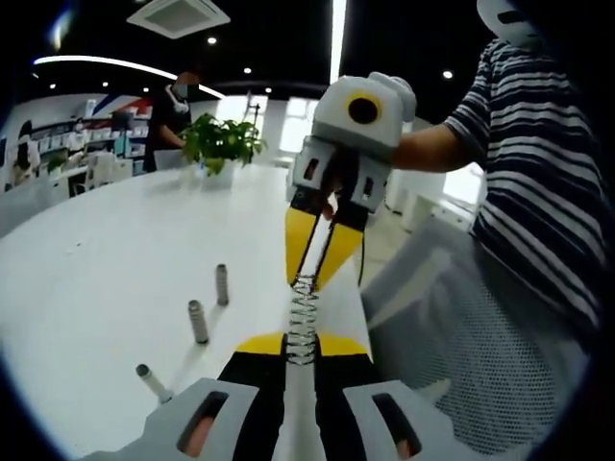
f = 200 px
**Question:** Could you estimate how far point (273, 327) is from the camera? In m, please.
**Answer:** 0.226 metres

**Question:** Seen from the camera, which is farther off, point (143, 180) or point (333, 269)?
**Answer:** point (143, 180)

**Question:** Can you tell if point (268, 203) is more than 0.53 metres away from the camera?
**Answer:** yes

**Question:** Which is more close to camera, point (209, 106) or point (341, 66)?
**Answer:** point (341, 66)

